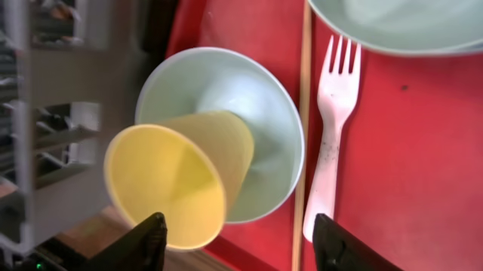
The lateral shift required before the jaws line up with the yellow cup is 2.1 inches left.
Measured along the approach axis, the fingertips are short of the yellow cup by 2.4 inches.
